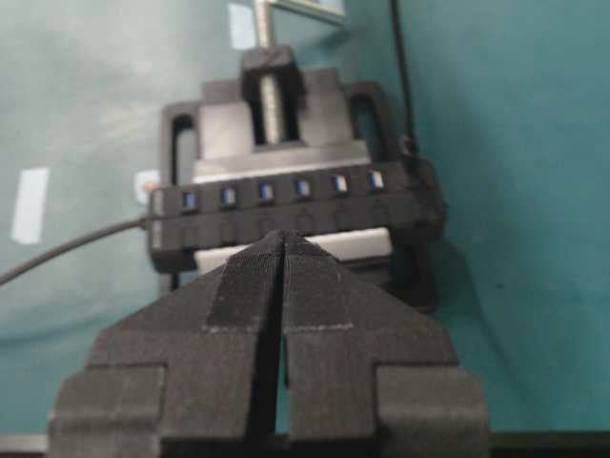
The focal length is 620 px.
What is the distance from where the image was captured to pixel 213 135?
1.330 feet

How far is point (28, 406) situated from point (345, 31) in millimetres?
361

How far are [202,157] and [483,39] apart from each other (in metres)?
0.25

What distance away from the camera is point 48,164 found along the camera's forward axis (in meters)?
0.43

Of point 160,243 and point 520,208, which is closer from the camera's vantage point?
point 160,243

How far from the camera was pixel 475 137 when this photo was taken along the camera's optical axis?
0.44m

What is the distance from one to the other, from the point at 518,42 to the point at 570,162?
0.12m

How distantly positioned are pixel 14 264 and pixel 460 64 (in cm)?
35.0

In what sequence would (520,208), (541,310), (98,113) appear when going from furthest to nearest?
(98,113) → (520,208) → (541,310)

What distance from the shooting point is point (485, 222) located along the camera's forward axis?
1.301ft

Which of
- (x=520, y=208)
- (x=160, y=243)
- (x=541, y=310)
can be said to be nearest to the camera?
(x=160, y=243)

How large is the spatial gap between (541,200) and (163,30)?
0.33 metres

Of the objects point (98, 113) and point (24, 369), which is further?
point (98, 113)

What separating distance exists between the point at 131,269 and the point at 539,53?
0.35 m

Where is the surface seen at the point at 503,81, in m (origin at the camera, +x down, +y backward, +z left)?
(-0.117, -0.466, -0.152)

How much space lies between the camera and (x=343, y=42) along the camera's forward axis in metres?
0.50

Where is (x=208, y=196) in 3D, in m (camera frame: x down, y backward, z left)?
(-0.023, -0.343, 0.052)

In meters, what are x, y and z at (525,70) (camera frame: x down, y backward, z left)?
(-0.127, -0.472, -0.171)

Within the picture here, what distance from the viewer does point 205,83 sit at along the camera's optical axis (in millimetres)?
437

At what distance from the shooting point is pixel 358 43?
1.626ft

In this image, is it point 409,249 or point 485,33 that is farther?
point 485,33

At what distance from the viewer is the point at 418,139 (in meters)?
0.44

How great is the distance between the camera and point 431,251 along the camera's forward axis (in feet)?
1.27
